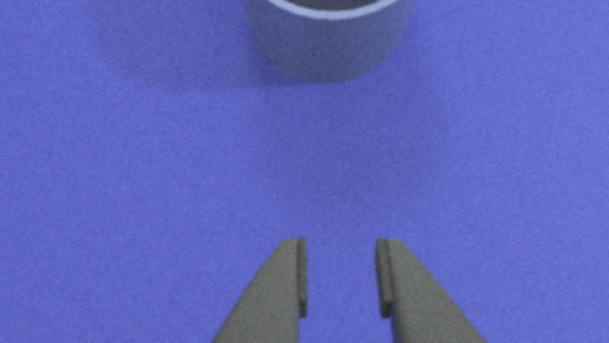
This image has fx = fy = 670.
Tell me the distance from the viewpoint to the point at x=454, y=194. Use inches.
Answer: 13.3
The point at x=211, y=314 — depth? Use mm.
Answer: 331
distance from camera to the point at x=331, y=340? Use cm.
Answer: 32.9
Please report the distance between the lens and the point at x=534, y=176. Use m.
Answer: 0.338
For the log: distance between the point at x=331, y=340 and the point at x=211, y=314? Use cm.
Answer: 6.0
